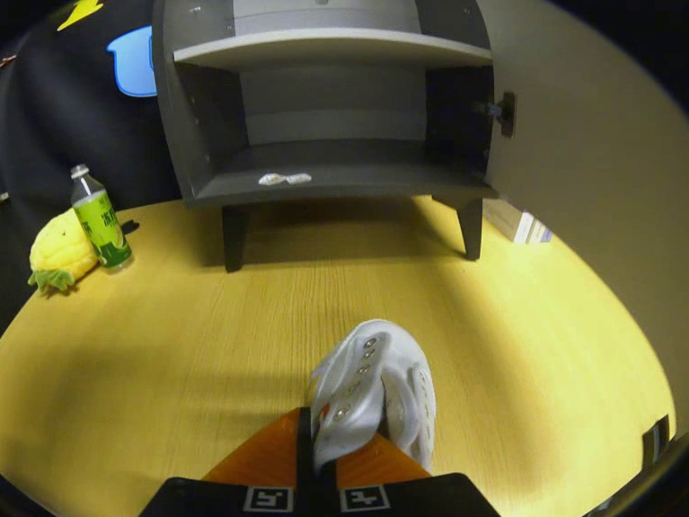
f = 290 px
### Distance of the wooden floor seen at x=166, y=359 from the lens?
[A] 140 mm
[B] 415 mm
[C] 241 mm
C

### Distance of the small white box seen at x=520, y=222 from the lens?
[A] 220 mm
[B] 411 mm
B

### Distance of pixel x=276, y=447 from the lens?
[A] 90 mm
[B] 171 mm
A

